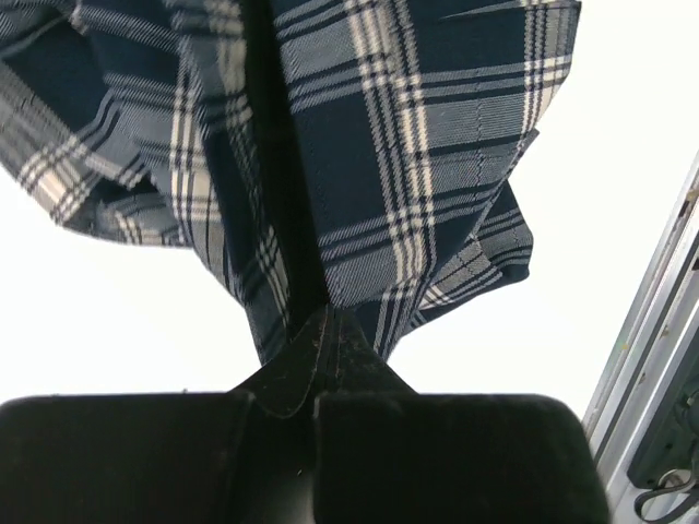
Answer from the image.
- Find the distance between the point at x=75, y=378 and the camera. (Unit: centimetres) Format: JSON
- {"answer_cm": 34.2}
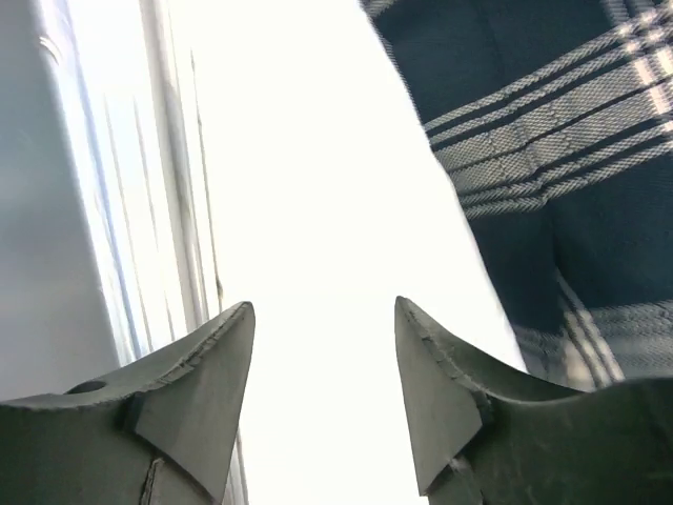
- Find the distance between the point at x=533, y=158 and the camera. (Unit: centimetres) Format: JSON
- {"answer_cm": 14.8}
